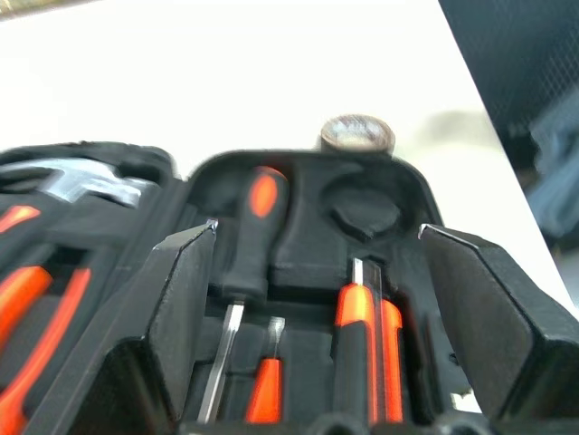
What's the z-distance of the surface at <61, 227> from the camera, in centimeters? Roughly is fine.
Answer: Somewhere near 19 centimeters.
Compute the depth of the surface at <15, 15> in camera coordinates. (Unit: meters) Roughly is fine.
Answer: Roughly 0.51 meters from the viewpoint.
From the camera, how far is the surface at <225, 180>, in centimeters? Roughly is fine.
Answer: It's 22 centimeters away.
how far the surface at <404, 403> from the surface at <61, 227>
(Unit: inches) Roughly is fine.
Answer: Close to 7 inches.
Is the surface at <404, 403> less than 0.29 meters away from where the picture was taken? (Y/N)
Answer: Y.
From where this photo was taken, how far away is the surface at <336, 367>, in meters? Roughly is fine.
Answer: The depth is 0.14 meters.
